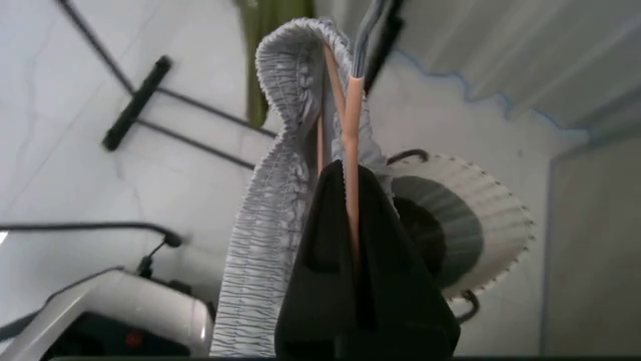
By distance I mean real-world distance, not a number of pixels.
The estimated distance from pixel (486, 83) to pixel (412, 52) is 1 foot.
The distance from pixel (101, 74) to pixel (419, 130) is 4 feet.
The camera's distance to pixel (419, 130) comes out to 4 feet.
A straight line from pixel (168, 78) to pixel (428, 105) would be 3 feet long.
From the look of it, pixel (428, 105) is 4 feet from the camera.
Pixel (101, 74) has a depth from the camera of 4 feet.
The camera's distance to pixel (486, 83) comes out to 4 feet.
